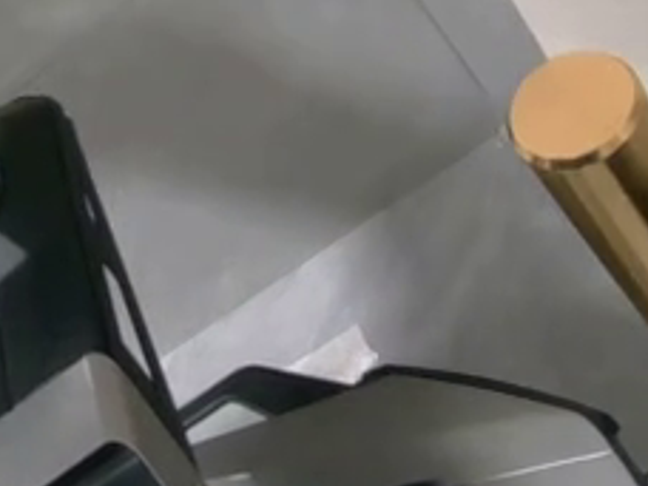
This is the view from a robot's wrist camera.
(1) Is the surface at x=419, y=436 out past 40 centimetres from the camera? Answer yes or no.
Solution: Yes.
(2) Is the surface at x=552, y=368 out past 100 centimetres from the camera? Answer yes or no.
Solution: No.
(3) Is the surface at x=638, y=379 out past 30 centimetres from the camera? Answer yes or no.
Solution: Yes.
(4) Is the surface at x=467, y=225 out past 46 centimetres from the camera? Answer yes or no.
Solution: Yes.
